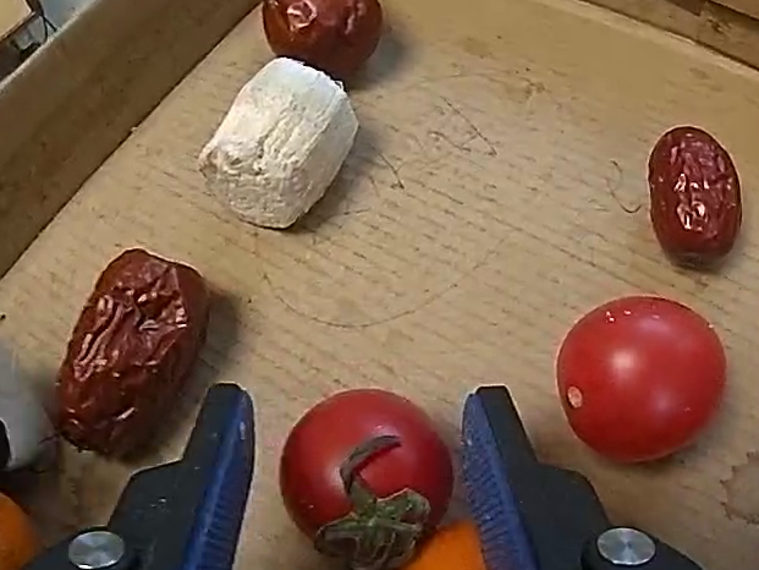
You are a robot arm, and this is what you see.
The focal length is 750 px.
Prompt: With the big red date near (x=696, y=184) as the reference, is the small dark date near (x=138, y=333) to its left or right in the image?
Response: left

Prompt: in the picture, is the big red date near (x=696, y=184) down or up relative to the small dark date near (x=138, y=333)?
Response: up

Prompt: Is the small dark date near (x=138, y=333) narrower than a width of 0.04m?
Response: yep

